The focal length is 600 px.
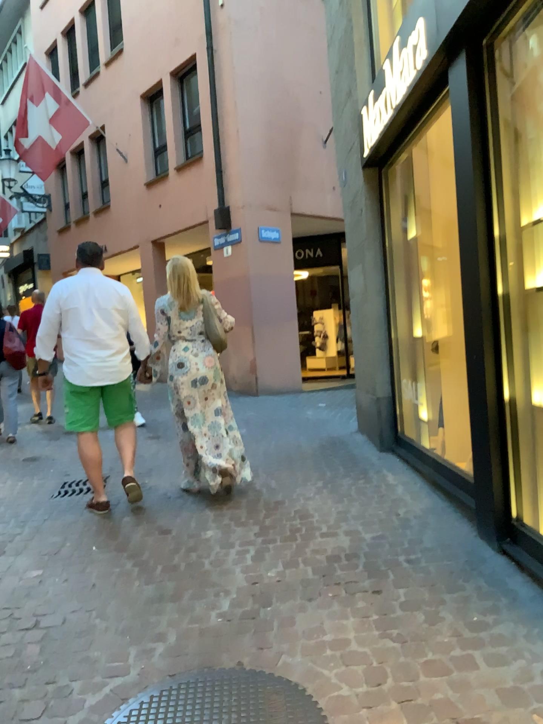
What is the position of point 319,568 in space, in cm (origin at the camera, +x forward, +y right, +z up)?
(292, 24, -104)

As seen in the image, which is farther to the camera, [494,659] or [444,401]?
[444,401]

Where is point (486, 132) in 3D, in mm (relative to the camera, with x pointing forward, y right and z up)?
(2904, 1040, 1064)

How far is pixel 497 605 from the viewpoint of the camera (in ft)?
8.04

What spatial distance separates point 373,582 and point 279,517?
3.41ft

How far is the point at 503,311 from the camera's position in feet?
9.57

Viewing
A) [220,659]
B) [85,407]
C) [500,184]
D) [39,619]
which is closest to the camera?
[220,659]

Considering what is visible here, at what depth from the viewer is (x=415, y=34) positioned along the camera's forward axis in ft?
10.5

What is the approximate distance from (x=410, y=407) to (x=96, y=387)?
231cm

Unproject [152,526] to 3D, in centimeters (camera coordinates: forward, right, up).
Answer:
(369, -72, -105)

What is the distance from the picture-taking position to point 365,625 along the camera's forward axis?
2385 millimetres

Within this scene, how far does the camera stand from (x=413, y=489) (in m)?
4.04

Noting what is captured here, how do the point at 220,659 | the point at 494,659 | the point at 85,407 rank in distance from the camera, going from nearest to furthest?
the point at 494,659 < the point at 220,659 < the point at 85,407

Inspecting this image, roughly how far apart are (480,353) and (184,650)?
1.88 meters

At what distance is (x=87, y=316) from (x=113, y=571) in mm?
1597

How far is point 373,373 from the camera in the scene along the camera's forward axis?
4.97 m

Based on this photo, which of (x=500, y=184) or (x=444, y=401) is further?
(x=444, y=401)

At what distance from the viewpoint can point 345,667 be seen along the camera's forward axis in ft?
7.02

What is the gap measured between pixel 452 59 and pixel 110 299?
7.94 ft

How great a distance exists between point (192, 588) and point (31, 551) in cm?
117

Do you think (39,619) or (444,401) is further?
(444,401)

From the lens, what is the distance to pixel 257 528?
352cm

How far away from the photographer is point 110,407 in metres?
4.05
